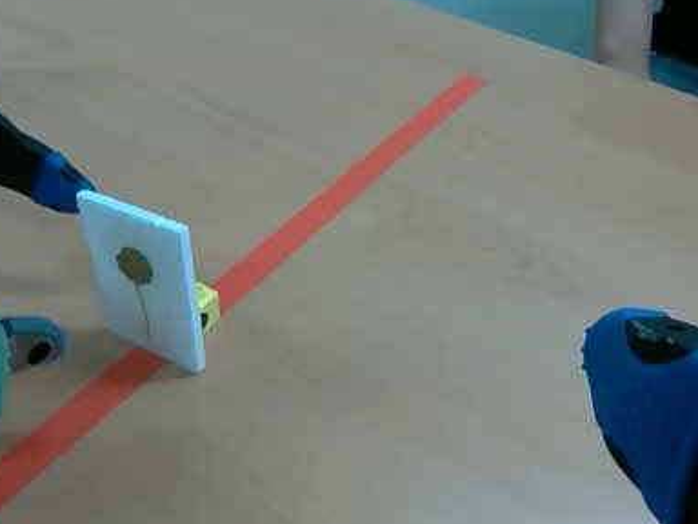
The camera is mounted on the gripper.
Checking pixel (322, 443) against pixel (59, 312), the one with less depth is pixel (322, 443).
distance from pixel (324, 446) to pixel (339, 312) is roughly 0.086 m
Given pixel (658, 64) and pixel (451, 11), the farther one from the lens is pixel (451, 11).
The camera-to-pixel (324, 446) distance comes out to 0.323 m.
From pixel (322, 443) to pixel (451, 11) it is 0.936 m.
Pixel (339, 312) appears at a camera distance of 0.387 m.
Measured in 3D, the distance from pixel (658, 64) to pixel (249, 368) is 0.650 m.
